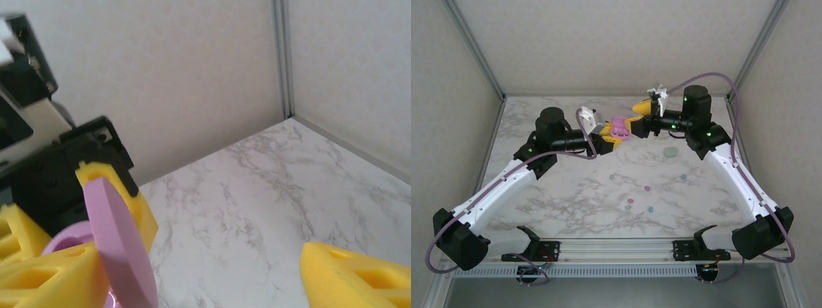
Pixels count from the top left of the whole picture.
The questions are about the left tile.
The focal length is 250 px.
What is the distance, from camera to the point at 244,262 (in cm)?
48.9

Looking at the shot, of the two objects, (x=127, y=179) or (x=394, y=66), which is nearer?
(x=127, y=179)

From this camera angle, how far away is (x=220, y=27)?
68.4 centimetres

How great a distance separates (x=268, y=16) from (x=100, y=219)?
78.9 centimetres

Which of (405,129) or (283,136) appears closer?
(405,129)

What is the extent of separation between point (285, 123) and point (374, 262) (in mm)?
802

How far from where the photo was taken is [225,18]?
2.223 ft

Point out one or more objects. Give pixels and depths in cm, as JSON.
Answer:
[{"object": "lid", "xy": [119, 244], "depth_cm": 8.3}]

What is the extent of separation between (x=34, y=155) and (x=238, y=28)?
68.3cm

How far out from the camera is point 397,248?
0.44m

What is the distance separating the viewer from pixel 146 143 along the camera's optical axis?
0.77 m

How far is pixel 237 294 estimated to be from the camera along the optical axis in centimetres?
44.5

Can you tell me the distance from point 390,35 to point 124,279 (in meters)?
0.60

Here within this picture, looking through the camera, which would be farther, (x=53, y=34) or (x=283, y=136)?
(x=283, y=136)

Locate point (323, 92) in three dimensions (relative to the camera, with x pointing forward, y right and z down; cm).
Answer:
(70.5, 33.1, -17.9)

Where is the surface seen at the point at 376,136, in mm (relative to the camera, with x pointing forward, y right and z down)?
(600, 407, -47)

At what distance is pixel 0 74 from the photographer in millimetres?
122

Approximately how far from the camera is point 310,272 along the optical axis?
0.279ft
